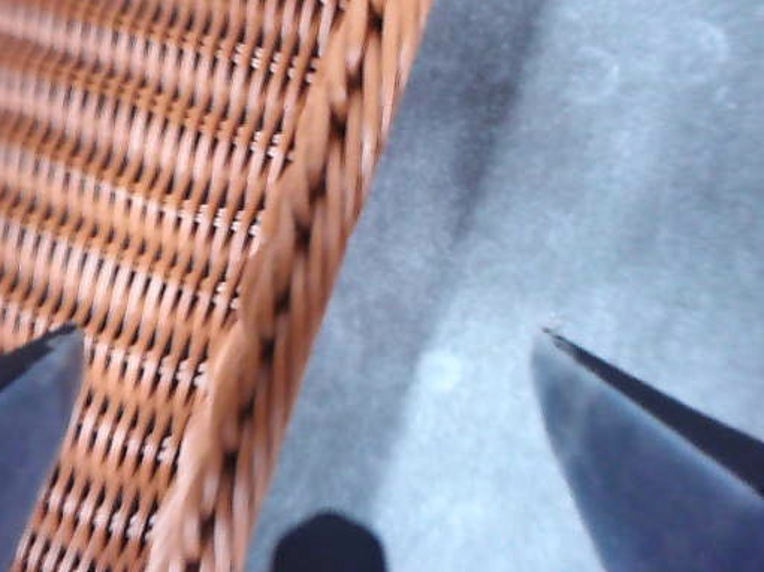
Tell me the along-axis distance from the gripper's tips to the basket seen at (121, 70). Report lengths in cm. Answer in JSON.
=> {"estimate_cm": 7.7}
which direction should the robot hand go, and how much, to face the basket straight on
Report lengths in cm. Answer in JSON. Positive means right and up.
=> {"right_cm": -5.6, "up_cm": 4.0}
